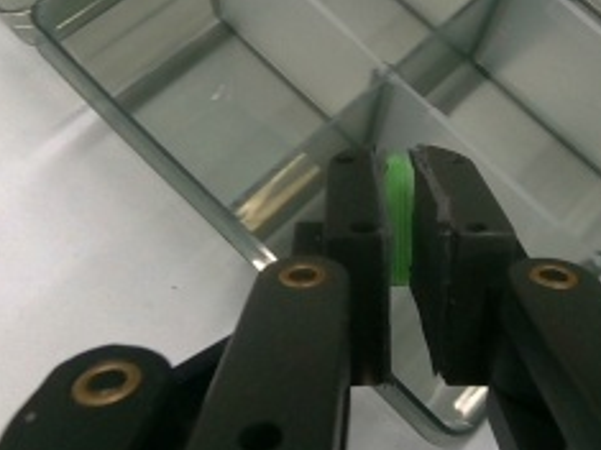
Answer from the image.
Operator: Please tell me the depth of the spot at (297, 16) as seen from the camera.
Robot: 140 mm
Operator: Distance of the spot at (533, 338) from the lens?
Robot: 67 mm
Operator: Which object, the spot at (476, 39) or the spot at (502, 313), has more distance to the camera?
Robot: the spot at (476, 39)
Operator: Estimate the distance between the camera and the spot at (323, 343).
Robot: 65 mm
Operator: What's the z-distance of the spot at (72, 251) from the camera?
Robot: 155 mm
Operator: the depth at the spot at (517, 93)?
Robot: 167 mm
